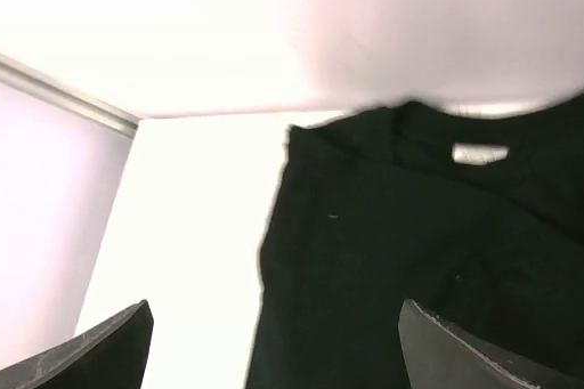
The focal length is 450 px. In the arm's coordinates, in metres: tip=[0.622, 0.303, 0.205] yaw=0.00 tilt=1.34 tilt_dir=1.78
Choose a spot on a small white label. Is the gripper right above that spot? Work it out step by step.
Small white label: pixel (465, 154)
Going straight down, the gripper lands at: (463, 368)
Gap right in the image ~ 0.026 m
Gap up in the image ~ 0.145 m
Image right, in the arm's axes = (cos(yaw), sin(yaw)) = (cos(0.00), sin(0.00)) = (1.000, 0.000)
Image up, in the arm's axes = (-sin(yaw), cos(yaw)) = (0.000, 1.000)
Move = gap right * image right + gap up * image up = 0.026 * (1.000, 0.000) + 0.145 * (0.000, 1.000) = (0.026, 0.145) m
Goal = tip + move = (0.622, 0.303) + (0.026, 0.145) = (0.648, 0.448) m
Distance to move = sqrt(0.026**2 + 0.145**2) = 0.147 m
Lined up (within 0.02 m)? 0.147 >= 0.02, so no
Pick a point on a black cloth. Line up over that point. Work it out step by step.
Black cloth: pixel (521, 246)
Going straight down, the gripper lands at: (463, 368)
Gap right in the image ~ 0.048 m
Gap up in the image ~ 0.067 m
Image right, in the arm's axes = (cos(yaw), sin(yaw)) = (cos(0.00), sin(0.00)) = (1.000, 0.000)
Image up, in the arm's axes = (-sin(yaw), cos(yaw)) = (0.000, 1.000)
Move = gap right * image right + gap up * image up = 0.048 * (1.000, 0.000) + 0.067 * (0.000, 1.000) = (0.048, 0.067) m
Goal = tip + move = (0.622, 0.303) + (0.048, 0.067) = (0.670, 0.370) m
Distance to move = sqrt(0.048**2 + 0.067**2) = 0.082 m
Lined up to begin with (within 0.02 m)? 0.082 >= 0.02, so no
